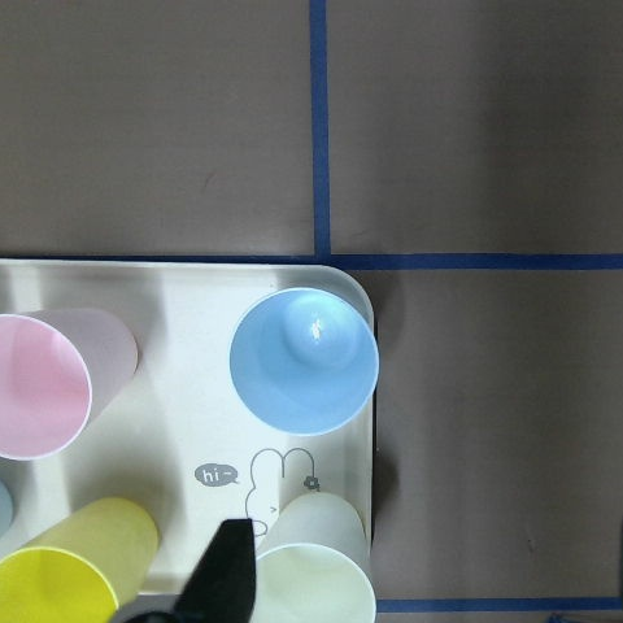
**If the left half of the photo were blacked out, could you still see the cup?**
No

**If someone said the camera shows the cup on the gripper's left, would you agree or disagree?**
Agree

